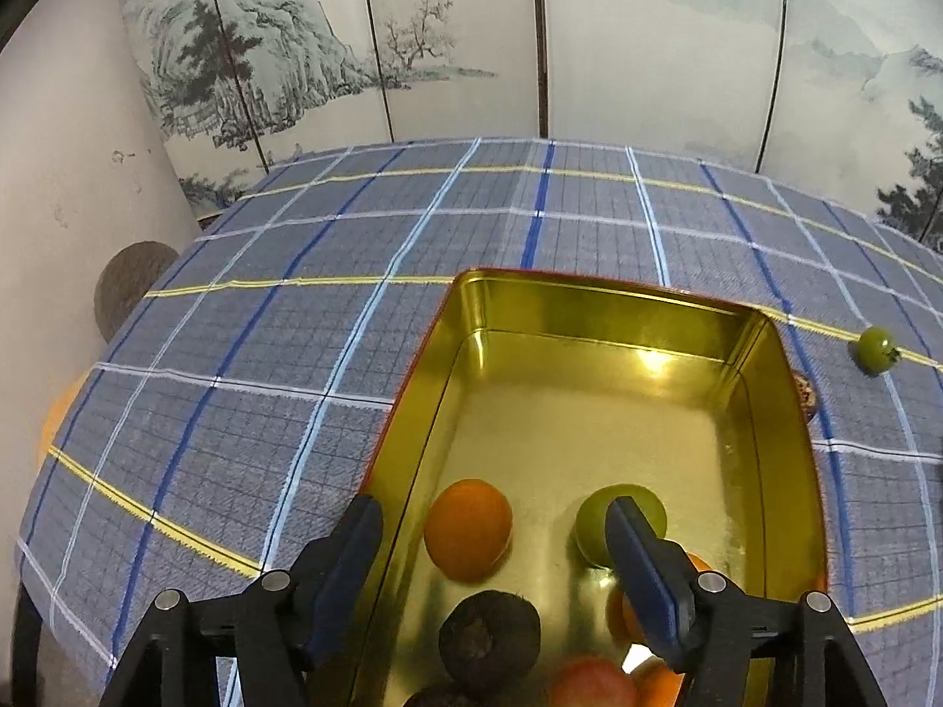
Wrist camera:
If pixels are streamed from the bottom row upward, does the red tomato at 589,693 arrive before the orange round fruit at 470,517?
Yes.

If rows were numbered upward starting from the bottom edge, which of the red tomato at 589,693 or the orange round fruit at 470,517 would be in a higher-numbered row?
The orange round fruit.

